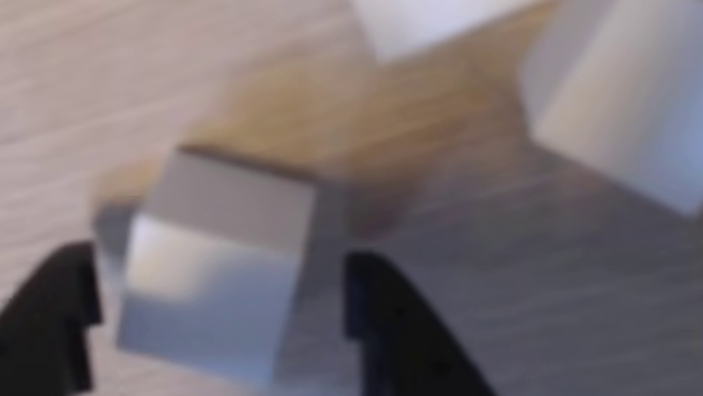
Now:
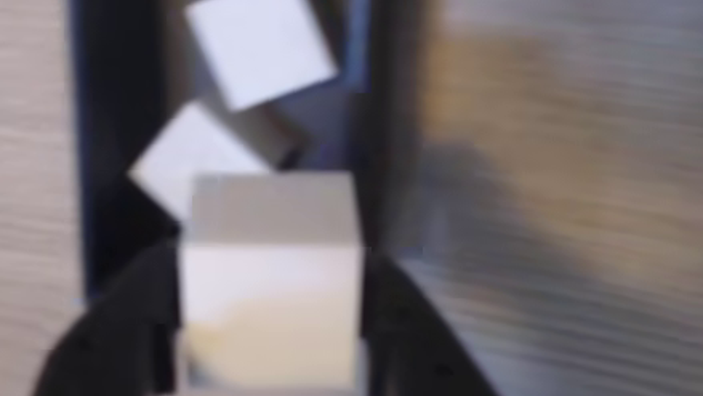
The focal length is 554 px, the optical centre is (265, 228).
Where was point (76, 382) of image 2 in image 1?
on the gripper
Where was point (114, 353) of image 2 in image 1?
on the gripper
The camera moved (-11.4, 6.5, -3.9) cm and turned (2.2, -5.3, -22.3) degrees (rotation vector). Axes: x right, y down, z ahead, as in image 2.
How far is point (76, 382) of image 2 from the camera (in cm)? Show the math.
In image 1: it moves with the camera, so can't triangulate
Estimated depth ≈ 9.1 cm
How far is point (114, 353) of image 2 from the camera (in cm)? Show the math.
In image 1: it moves with the camera, so can't triangulate
Estimated depth ≈ 9.7 cm
